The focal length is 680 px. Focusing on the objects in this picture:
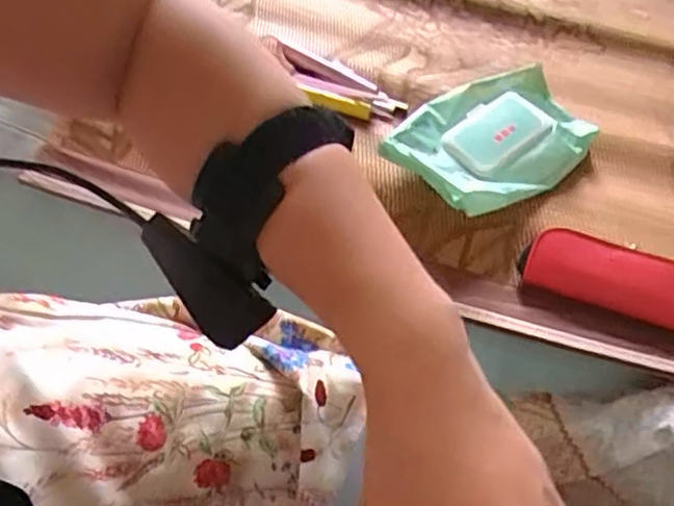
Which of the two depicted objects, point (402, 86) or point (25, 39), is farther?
point (402, 86)

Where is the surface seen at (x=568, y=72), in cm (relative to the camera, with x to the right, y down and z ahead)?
(25.6, -20.0, 75.7)

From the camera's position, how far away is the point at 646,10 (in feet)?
2.78

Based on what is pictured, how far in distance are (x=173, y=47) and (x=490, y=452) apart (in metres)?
0.21

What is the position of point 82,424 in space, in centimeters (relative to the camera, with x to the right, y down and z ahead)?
(-16.9, 11.3, 45.3)

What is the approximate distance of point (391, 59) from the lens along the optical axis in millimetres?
762

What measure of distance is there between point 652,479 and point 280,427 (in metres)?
0.29

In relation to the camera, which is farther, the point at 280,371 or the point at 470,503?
the point at 280,371

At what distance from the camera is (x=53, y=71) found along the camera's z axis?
28.1 cm

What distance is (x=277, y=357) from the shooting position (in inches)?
20.02

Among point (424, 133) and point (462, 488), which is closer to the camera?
point (462, 488)

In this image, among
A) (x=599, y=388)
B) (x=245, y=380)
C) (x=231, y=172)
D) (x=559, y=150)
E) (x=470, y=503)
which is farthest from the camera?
(x=559, y=150)

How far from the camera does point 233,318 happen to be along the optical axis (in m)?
0.31

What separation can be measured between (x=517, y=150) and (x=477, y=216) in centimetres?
7.9

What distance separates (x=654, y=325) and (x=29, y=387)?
0.48 m

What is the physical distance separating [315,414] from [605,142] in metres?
0.42

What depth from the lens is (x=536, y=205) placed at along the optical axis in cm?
63.0

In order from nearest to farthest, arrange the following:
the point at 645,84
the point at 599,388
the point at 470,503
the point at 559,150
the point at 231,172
the point at 470,503 < the point at 231,172 < the point at 599,388 < the point at 559,150 < the point at 645,84

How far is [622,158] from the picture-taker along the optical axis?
67.5cm

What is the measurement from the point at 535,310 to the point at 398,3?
0.44 meters

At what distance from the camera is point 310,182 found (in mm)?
274

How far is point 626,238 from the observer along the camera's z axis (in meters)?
0.58

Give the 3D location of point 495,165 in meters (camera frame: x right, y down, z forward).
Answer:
(0.147, -0.081, 0.633)
